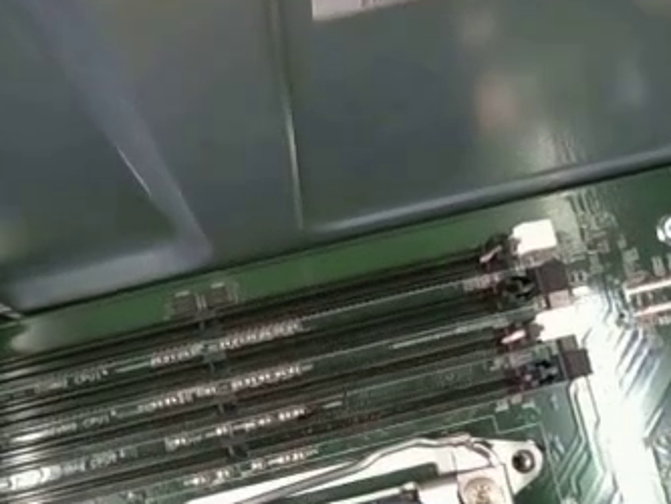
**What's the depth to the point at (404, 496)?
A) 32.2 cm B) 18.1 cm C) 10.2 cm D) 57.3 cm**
B

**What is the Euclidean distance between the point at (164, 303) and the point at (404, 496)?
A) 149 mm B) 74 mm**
B

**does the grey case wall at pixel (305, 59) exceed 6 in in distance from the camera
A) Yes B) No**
B

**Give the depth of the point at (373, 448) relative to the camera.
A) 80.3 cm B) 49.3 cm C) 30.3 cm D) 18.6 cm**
D

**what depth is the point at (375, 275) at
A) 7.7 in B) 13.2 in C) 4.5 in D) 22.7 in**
A

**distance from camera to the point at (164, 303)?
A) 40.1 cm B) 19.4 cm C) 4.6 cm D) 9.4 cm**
B

